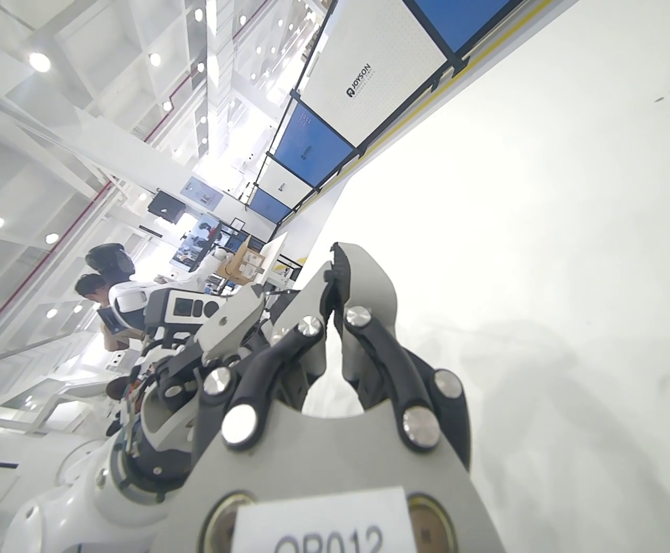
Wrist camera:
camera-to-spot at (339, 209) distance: 0.601m
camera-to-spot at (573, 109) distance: 0.200m
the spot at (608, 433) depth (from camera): 0.105m
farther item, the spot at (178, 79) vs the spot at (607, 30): The spot at (178, 79)
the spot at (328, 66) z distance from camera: 2.264m
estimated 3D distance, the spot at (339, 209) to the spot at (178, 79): 7.031m
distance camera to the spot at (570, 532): 0.099m
